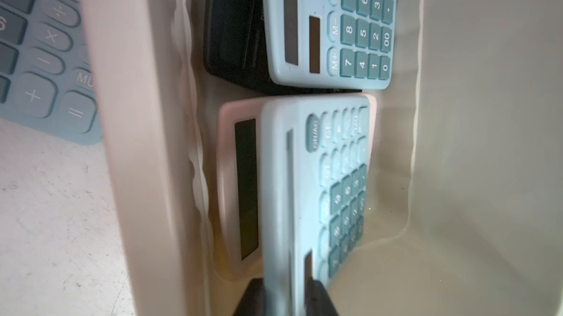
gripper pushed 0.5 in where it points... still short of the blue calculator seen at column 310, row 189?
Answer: Yep
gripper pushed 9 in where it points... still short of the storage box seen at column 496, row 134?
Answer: Nope
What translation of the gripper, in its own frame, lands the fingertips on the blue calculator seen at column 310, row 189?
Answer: Shift 13 mm to the right, 27 mm up and 30 mm forward.
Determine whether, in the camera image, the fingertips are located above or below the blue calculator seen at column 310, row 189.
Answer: The fingertips appear below the blue calculator seen at column 310, row 189 in the camera image.
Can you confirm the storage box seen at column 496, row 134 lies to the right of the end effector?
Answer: Yep
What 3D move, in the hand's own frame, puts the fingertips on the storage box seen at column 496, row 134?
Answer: The fingertips will meet the storage box seen at column 496, row 134 after a gripper-frame move of 148 mm to the right, 28 mm up and 93 mm forward.
